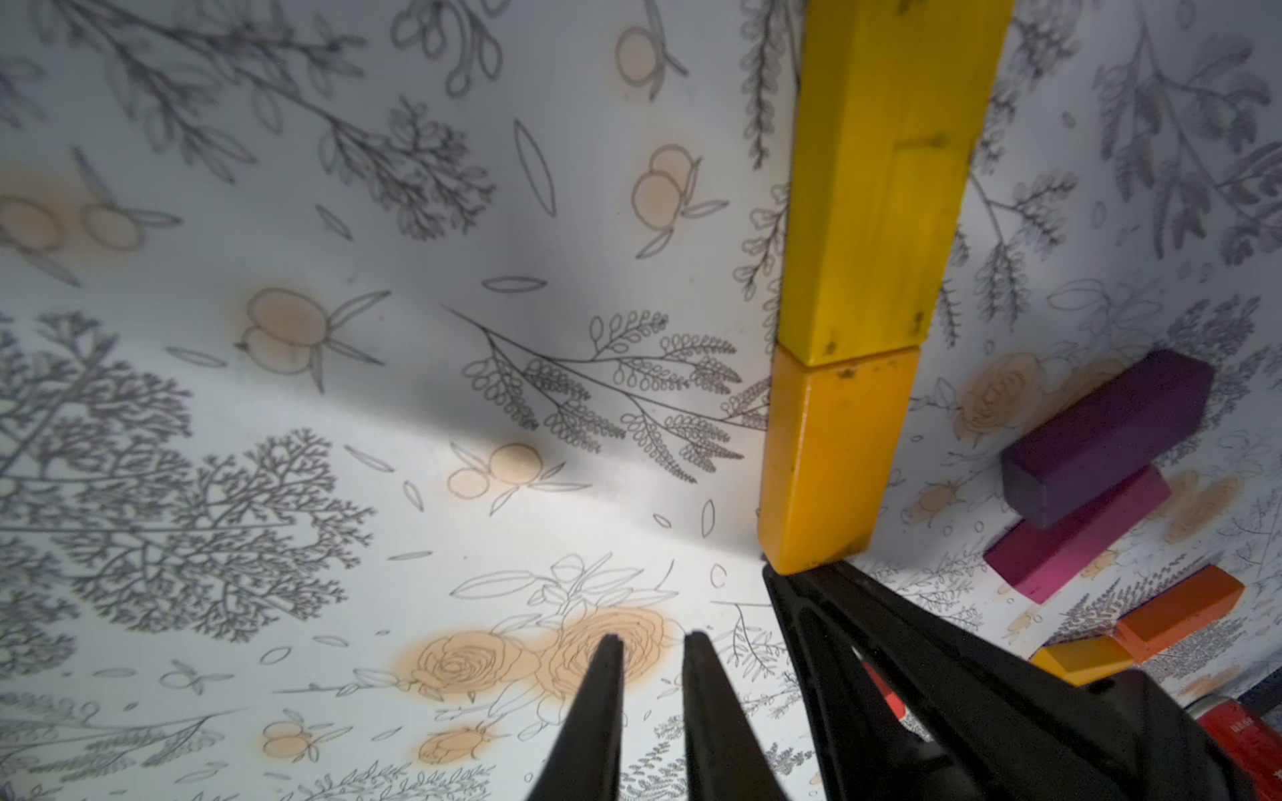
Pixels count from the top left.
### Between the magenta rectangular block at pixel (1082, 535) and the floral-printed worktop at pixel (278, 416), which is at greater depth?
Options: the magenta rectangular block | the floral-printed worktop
the magenta rectangular block

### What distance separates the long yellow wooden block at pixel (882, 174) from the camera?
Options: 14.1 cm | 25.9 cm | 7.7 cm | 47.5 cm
7.7 cm

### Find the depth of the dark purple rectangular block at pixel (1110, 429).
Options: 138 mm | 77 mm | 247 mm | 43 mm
138 mm

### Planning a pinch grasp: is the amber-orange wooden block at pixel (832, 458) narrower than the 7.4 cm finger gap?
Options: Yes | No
Yes

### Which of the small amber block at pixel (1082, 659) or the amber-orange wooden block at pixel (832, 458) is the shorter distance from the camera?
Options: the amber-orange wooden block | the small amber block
the amber-orange wooden block

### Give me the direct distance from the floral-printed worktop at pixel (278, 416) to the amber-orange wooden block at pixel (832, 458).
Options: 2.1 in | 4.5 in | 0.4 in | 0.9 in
4.5 in

